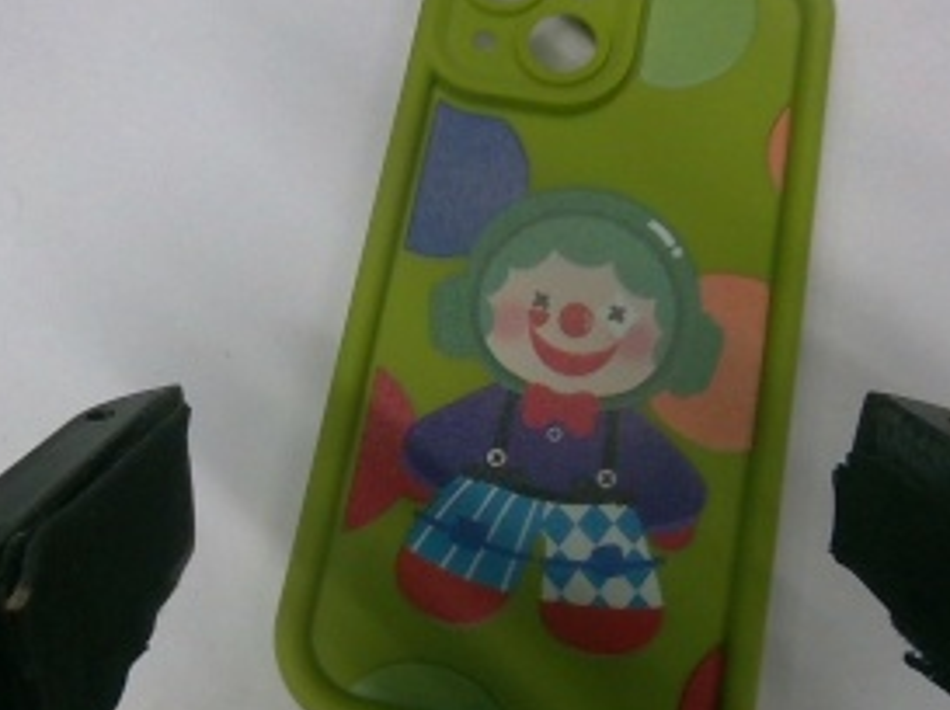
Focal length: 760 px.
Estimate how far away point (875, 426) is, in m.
0.087
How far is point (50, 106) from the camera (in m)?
0.157
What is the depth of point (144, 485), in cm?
7.3
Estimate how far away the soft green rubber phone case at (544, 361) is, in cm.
12.6
